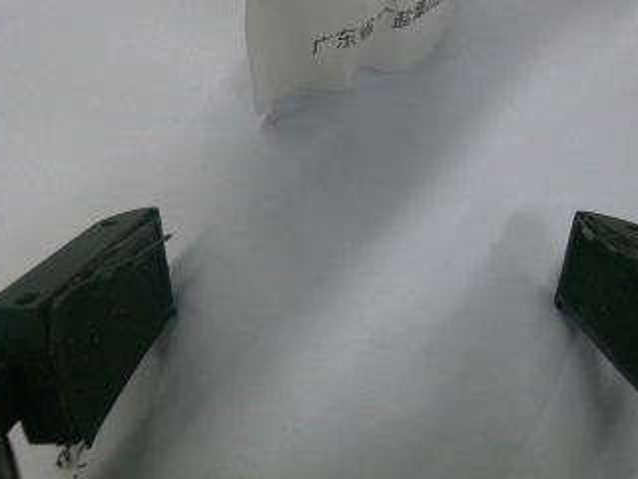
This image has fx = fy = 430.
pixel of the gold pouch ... No gold pouch in this image.
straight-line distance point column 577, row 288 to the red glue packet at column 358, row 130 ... Red glue packet not found.
